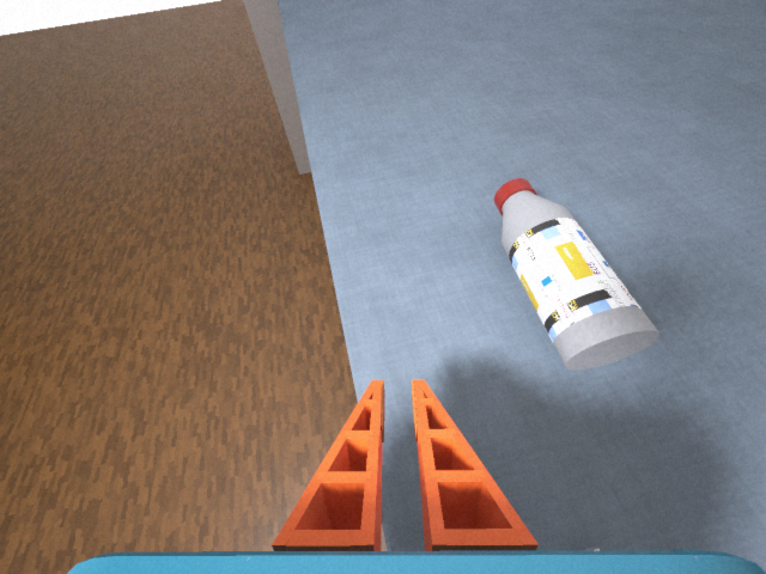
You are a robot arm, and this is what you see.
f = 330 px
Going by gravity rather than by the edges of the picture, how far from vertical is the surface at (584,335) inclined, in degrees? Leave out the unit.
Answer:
40
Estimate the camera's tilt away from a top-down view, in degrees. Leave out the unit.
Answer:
35
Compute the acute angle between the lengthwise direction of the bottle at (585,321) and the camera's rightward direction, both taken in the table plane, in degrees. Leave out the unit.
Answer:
80
